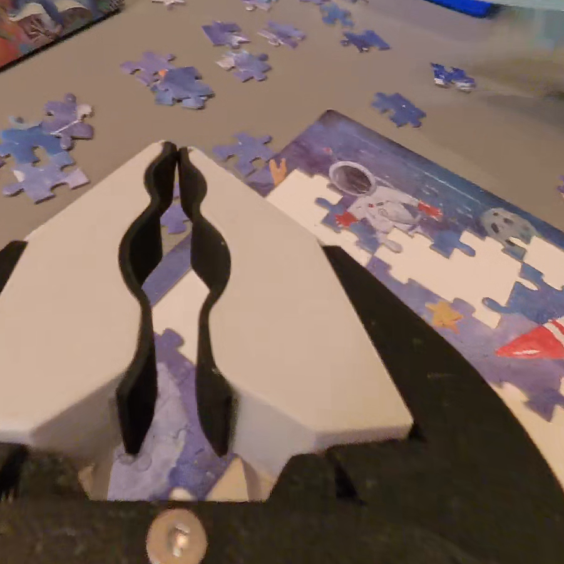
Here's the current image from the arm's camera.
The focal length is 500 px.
**Question:** Guess how far pixel [255, 102] is from the lens. Report lengths in mm.
**Answer:** 322 mm

**Question:** the depth at pixel [89, 288]? Report lengths in mm.
**Answer:** 82 mm

**Question:** Is pixel [524, 309] farther from the camera than pixel [197, 257]?
**Answer:** yes

**Question:** Hey, which is nearer the camera, pixel [106, 6] or pixel [345, 407]?
**Answer:** pixel [345, 407]

